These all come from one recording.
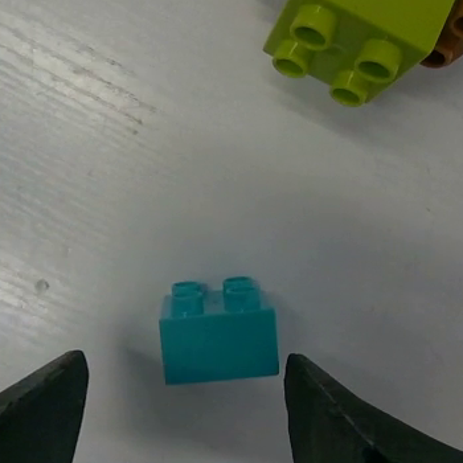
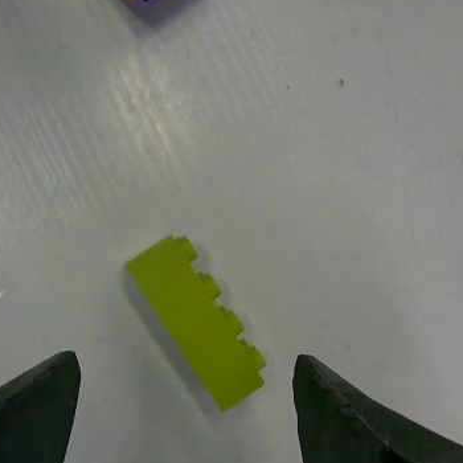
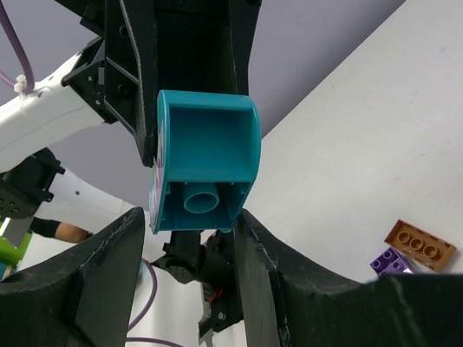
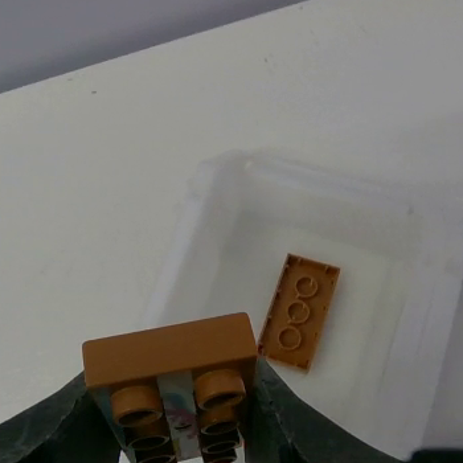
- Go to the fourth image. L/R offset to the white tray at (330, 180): 7.5 centimeters to the right
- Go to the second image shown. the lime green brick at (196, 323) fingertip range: 3.3 centimeters
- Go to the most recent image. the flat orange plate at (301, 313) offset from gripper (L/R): 6.1 centimeters to the right
